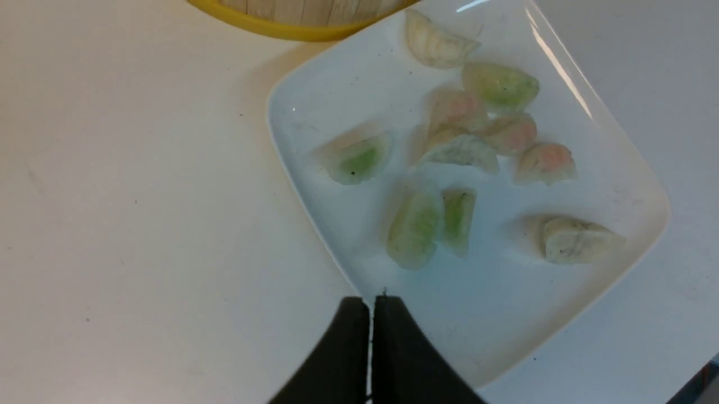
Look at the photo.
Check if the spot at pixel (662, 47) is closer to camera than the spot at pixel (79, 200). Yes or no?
no
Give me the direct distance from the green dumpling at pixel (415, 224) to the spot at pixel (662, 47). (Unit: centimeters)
28.2 cm
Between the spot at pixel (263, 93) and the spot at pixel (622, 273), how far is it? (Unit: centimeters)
28.0 cm
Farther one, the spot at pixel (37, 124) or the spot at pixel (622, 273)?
the spot at pixel (622, 273)
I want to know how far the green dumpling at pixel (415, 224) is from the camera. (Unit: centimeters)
31.5 cm
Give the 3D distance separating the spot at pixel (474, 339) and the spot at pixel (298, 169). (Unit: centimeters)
15.8 cm
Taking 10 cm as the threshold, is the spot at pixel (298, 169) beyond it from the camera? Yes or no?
yes
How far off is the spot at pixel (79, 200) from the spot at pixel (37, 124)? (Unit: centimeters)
5.1 cm
